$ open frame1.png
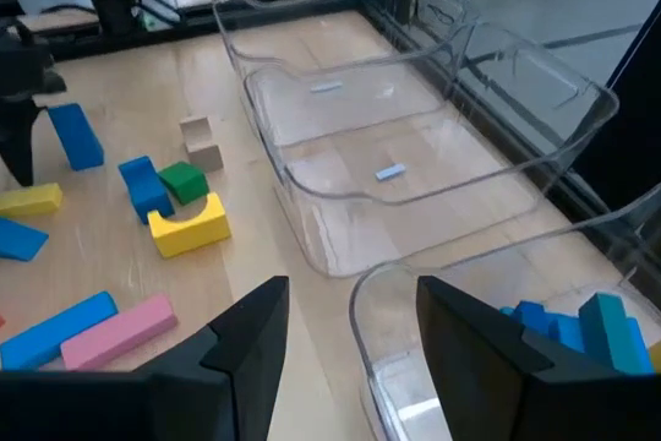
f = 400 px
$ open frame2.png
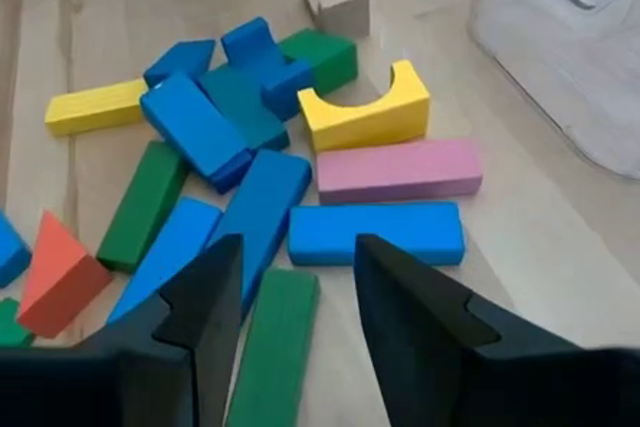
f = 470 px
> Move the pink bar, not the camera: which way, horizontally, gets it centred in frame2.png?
left
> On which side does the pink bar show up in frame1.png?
left
